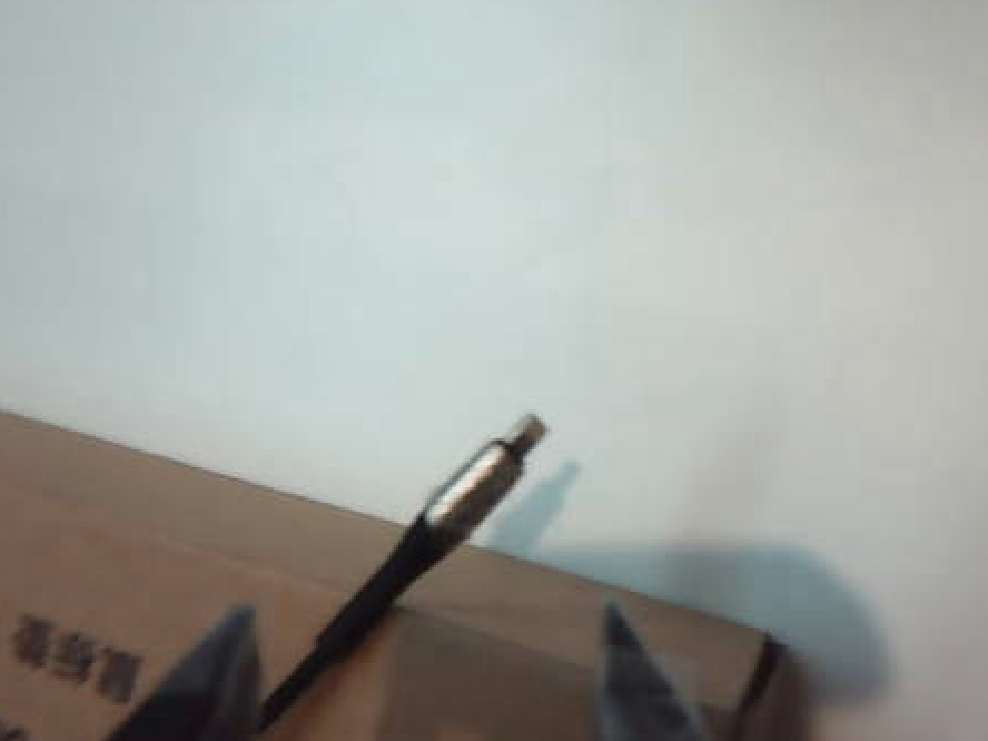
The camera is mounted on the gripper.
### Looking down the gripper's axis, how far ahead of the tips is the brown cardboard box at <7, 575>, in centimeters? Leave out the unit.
7.3

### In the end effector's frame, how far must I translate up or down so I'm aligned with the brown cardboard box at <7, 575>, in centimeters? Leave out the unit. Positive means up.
-7.1

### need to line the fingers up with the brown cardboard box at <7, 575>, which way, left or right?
left

